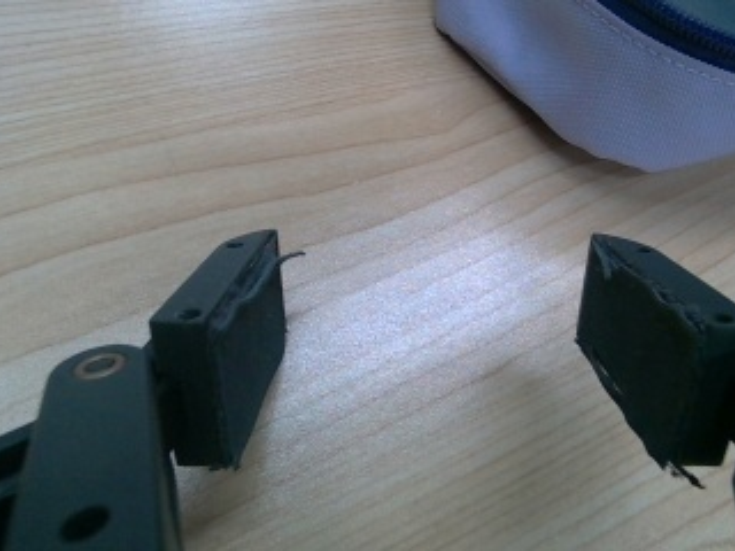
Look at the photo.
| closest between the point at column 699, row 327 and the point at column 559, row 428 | The point at column 699, row 327. |
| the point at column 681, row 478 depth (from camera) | 0.10 meters. |
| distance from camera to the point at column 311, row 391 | 0.10 meters. |
